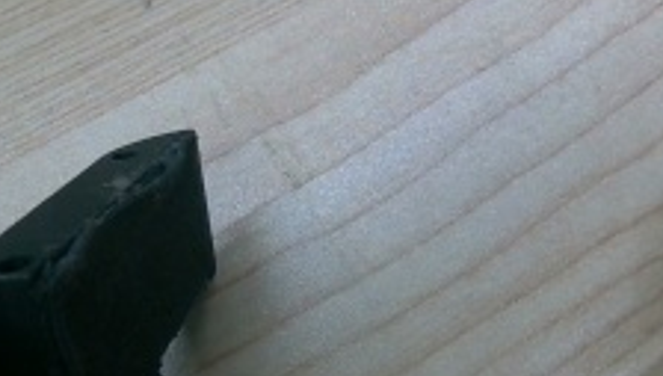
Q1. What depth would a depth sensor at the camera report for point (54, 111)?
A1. 0.118 metres

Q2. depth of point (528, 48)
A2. 0.111 metres

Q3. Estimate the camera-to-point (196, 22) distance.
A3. 0.122 metres

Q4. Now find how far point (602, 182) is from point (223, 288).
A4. 0.062 metres

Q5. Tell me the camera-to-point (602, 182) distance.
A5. 0.099 metres

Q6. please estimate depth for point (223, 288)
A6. 0.101 metres

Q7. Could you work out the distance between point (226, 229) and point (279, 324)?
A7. 0.018 metres

